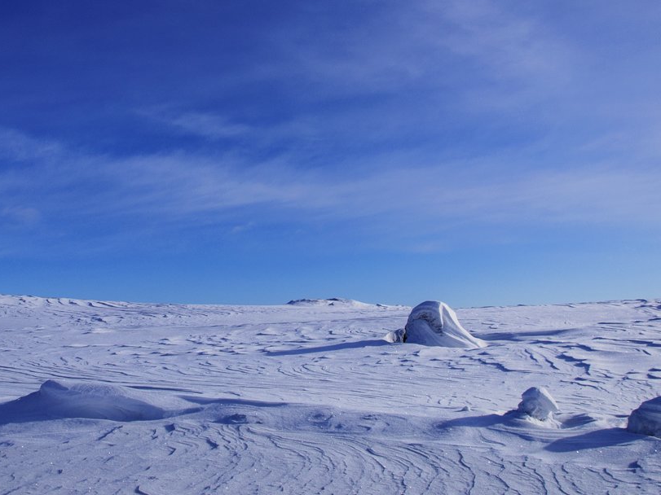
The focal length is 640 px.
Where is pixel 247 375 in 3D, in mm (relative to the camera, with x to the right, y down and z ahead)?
(-946, 1453, 7191)

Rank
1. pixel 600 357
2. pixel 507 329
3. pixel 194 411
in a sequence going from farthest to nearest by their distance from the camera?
pixel 507 329
pixel 600 357
pixel 194 411

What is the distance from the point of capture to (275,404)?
4.68 metres

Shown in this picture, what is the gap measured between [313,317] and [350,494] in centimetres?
1321

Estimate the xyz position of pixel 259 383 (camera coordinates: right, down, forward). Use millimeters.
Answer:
(-742, 1410, 6616)

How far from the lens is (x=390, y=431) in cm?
390

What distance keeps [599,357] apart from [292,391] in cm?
437

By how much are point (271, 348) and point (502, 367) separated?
12.3ft

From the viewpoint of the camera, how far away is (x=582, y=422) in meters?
4.17

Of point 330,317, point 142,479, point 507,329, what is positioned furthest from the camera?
point 330,317

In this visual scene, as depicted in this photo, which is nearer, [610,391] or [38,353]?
[610,391]

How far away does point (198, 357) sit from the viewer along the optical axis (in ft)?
29.4

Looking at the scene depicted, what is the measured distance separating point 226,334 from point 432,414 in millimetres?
8127

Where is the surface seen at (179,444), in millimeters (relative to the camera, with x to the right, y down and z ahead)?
(-868, 1131, 3632)

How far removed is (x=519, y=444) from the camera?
142 inches

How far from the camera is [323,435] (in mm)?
3832

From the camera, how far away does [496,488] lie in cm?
293

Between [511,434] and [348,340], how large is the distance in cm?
680

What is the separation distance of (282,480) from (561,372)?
16.8 ft

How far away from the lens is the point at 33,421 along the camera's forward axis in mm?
4122

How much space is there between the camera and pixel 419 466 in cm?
326

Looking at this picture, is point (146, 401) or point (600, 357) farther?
point (600, 357)

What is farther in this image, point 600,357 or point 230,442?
point 600,357
